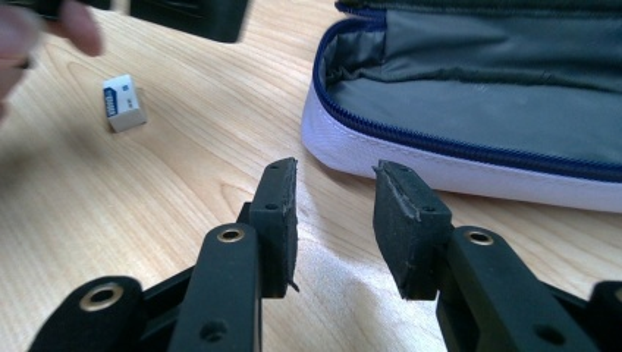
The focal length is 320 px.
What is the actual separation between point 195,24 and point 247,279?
98 millimetres

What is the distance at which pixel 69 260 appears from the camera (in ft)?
0.436

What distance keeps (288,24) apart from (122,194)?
0.189m

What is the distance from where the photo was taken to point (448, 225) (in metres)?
0.073

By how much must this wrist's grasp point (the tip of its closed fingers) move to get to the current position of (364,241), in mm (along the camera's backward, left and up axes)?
(-21, -14, -19)

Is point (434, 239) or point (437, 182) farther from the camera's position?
point (437, 182)

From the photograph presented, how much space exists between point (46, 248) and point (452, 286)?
16.1 cm

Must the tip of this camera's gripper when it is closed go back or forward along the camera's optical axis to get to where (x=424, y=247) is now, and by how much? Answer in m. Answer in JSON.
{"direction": "back", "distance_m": 0.037}

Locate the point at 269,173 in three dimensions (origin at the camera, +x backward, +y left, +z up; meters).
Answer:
(-0.091, 0.012, 0.001)

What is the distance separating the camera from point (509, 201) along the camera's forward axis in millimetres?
143

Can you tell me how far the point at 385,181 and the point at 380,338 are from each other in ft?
0.185

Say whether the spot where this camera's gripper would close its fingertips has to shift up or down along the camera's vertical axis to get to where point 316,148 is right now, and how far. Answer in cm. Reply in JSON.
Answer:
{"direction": "up", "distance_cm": 2.1}

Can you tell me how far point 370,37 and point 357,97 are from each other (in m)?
0.042

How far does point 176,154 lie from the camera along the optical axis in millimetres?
171

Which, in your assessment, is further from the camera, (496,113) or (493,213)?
(496,113)

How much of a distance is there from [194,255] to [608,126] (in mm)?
205

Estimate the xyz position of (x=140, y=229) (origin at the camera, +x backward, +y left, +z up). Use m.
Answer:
(-0.141, 0.076, -0.023)

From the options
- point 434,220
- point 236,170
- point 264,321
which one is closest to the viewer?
point 434,220

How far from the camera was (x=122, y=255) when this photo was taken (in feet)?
0.437

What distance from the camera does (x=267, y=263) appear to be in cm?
7.7

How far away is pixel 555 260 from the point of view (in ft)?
0.409

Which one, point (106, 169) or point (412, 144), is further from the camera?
point (106, 169)

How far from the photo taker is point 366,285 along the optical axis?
4.75 inches

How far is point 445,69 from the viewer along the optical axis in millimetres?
185

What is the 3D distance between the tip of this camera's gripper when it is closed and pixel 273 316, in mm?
48

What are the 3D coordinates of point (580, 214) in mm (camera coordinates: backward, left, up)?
(-137, -118, -17)

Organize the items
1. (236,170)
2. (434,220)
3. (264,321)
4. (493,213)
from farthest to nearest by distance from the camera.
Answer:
(236,170) > (493,213) > (264,321) > (434,220)
